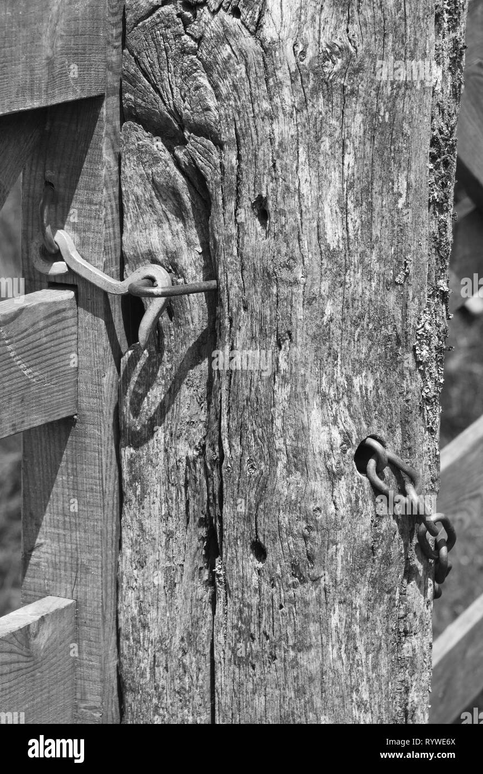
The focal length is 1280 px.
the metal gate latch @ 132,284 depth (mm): 981
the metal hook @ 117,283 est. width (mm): 40
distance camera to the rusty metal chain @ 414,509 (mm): 1008
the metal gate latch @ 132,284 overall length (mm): 140
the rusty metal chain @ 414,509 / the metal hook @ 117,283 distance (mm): 291
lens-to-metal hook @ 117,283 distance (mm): 989
